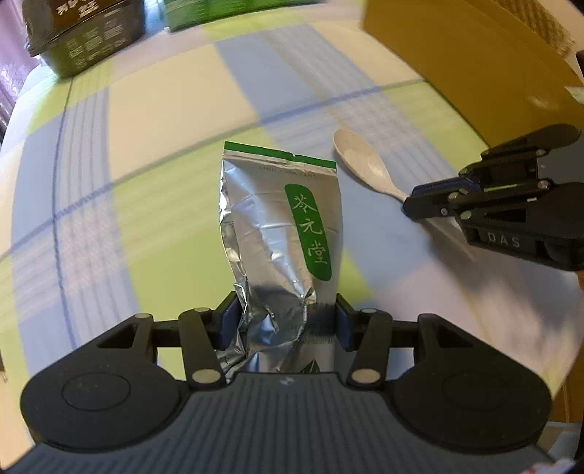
Between the beige spoon located at (360, 162) and the silver foil pouch located at (281, 226), the one that lies farther from the camera is the beige spoon.
Between point (365, 15) and point (190, 325), the one that lies farther from the camera is point (365, 15).
Between point (423, 208) and point (276, 286), the one that lies farther from the camera is point (423, 208).
Between point (360, 85) and point (174, 304), the one that lies farther from the camera is point (360, 85).
Between the silver foil pouch located at (281, 226) and the beige spoon located at (360, 162), the distance is 119 mm.
The distance of point (190, 325) from point (174, 304) is about 93 mm.
The distance from the camera to point (289, 194) is 146 mm.
Going straight from point (423, 208) to point (276, 286) covers 129 mm.
